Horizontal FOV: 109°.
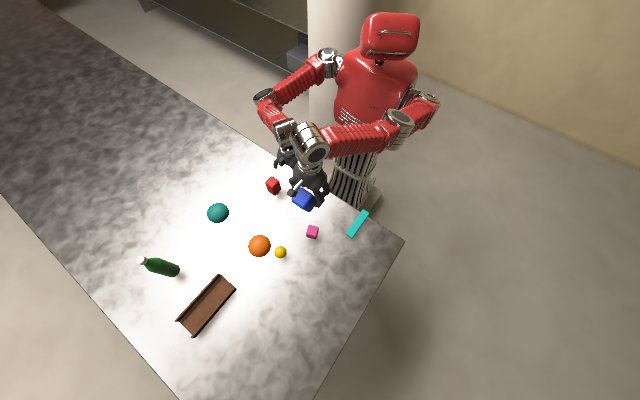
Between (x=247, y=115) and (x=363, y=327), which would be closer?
(x=363, y=327)

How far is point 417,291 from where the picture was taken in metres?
1.79

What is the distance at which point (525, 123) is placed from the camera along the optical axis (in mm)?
2641

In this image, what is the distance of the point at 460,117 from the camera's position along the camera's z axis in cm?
265.5

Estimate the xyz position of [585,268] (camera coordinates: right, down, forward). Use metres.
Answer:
(2.191, 0.565, 1.906)

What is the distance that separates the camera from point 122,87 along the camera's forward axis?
1.50 metres

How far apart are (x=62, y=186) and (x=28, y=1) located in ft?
6.93

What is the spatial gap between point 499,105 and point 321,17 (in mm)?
2551

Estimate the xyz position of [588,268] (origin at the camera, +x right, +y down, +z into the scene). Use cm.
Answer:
(221.7, 56.6, 190.6)

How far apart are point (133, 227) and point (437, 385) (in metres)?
2.03

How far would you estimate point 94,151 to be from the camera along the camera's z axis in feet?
4.15

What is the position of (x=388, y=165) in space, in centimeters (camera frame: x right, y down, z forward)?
(68.8, -34.7, 232.1)

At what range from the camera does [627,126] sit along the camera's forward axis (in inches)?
86.57

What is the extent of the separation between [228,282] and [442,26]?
3.19 metres

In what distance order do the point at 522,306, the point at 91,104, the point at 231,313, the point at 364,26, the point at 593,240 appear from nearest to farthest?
1. the point at 364,26
2. the point at 231,313
3. the point at 91,104
4. the point at 522,306
5. the point at 593,240

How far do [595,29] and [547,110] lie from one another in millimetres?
745

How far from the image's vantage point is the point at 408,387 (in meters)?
1.52

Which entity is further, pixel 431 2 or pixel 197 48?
pixel 197 48

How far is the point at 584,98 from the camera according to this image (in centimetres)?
223.8

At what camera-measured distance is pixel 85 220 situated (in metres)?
1.09

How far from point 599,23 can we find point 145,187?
3504 mm

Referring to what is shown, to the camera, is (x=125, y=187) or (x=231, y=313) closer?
(x=231, y=313)

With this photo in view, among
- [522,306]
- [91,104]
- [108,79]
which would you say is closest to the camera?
[91,104]
